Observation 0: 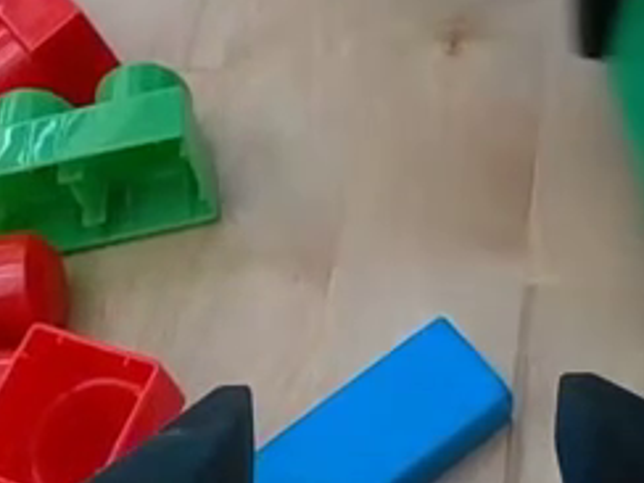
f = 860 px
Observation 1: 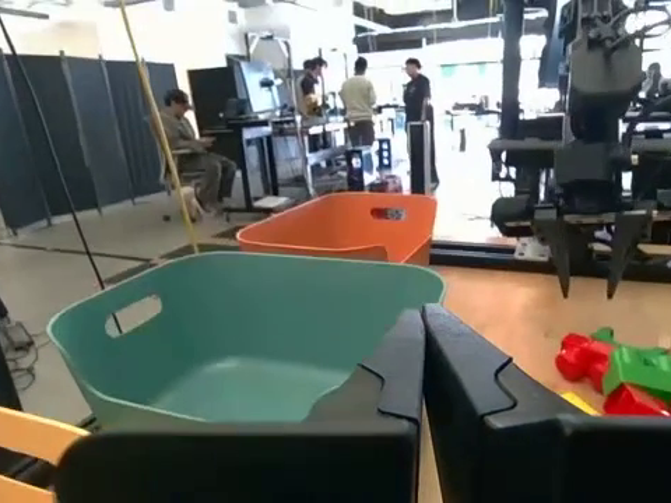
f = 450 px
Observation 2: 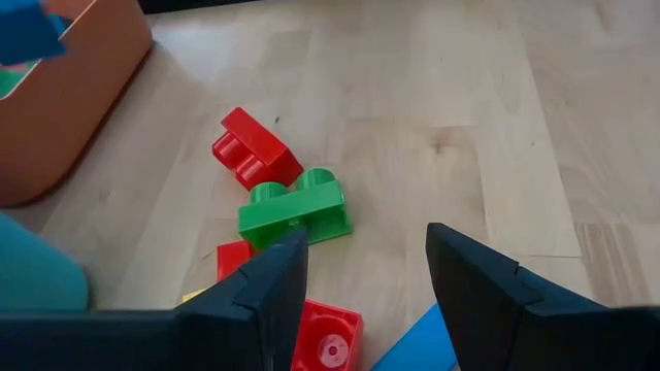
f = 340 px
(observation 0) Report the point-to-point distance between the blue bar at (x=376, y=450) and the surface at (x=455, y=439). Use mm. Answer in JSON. {"answer_mm": 16}
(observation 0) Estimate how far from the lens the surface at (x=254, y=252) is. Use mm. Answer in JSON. {"answer_mm": 221}
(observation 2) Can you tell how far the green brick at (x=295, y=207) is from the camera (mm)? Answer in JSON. {"answer_mm": 193}
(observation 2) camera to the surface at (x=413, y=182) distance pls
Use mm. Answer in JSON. {"answer_mm": 222}
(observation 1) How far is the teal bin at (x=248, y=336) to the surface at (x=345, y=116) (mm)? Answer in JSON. {"answer_mm": 3939}
